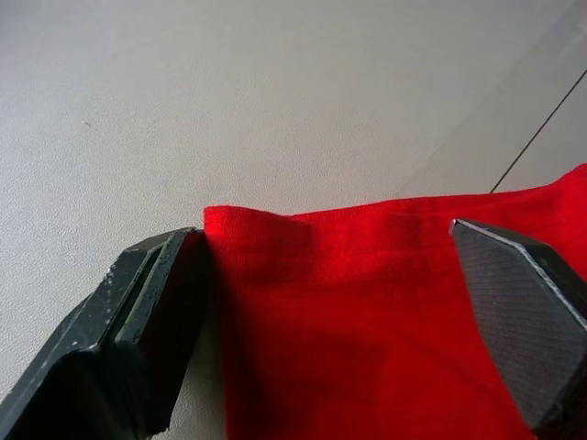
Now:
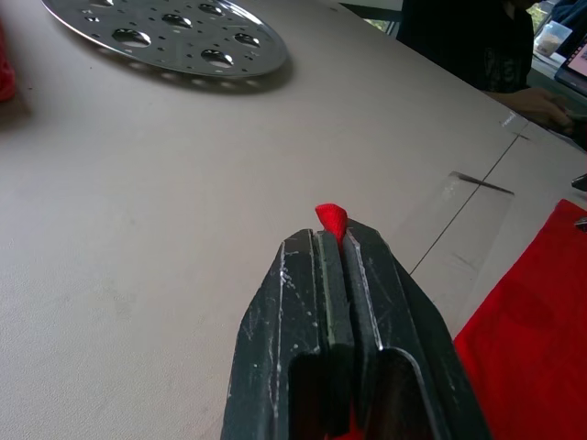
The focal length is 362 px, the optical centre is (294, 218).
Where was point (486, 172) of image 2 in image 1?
out of view
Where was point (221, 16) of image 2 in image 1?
out of view
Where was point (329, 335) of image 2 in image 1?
on the gripper
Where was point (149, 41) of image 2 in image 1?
out of view
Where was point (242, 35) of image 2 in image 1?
out of view
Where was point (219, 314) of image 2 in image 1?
hidden
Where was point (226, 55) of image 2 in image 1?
out of view
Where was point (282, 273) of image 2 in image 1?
on the gripper
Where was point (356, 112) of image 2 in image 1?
out of view
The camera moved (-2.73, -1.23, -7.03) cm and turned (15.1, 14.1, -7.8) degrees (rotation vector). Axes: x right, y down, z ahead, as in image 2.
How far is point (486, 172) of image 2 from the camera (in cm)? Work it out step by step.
Same point in image 1: out of view, so can't triangulate
Depth ~ 34.2 cm
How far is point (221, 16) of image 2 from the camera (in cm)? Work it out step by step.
Same point in image 1: out of view, so can't triangulate
Depth ~ 34.0 cm
